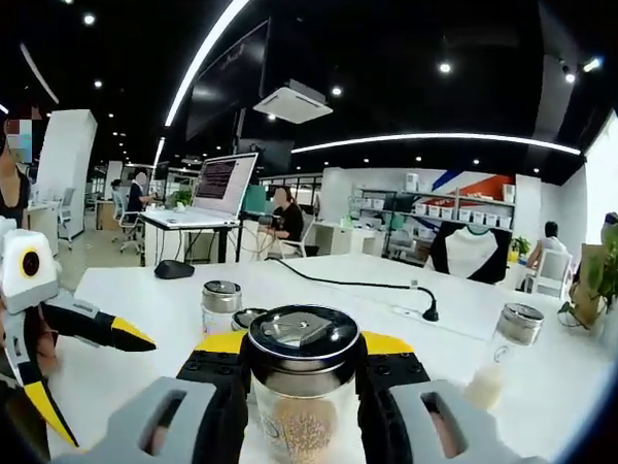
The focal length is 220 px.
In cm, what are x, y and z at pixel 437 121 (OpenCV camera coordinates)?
(230.7, -199.2, 303.9)

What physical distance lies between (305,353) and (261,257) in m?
2.228

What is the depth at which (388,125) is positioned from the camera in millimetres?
3731

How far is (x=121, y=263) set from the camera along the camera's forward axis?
2.065 m

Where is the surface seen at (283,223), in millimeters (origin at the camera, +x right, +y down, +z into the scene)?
(-288, -101, 2479)

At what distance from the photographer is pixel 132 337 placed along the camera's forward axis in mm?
118

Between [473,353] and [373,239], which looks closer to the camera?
[473,353]

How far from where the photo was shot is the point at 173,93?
2775mm

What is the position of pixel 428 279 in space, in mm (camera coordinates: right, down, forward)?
(447, 176, 708)

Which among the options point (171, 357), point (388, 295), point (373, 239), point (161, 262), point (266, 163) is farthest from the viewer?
point (373, 239)

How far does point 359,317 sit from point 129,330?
36.8 cm

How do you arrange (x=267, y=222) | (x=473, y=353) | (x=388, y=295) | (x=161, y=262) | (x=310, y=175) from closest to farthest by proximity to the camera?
(x=473, y=353) → (x=161, y=262) → (x=388, y=295) → (x=267, y=222) → (x=310, y=175)

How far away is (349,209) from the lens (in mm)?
5705

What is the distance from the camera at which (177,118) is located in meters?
3.738

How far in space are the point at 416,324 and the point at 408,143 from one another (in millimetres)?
5074

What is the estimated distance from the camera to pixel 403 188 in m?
5.071

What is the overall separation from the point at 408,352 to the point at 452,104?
3774 millimetres

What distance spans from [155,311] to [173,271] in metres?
0.165

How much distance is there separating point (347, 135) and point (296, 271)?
15.163 feet

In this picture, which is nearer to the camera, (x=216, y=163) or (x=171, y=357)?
(x=171, y=357)

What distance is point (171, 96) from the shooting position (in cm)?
285.1

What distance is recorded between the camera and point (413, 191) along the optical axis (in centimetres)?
472.8

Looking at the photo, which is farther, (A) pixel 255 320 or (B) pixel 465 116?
(B) pixel 465 116
